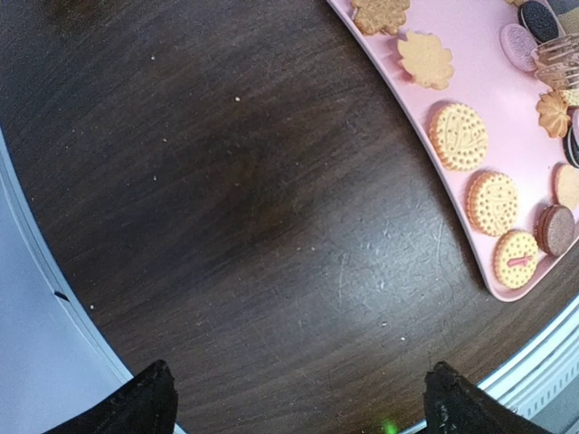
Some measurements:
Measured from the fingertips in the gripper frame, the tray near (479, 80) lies 13.6 cm to the right, 11.1 cm up and 15.5 cm forward.
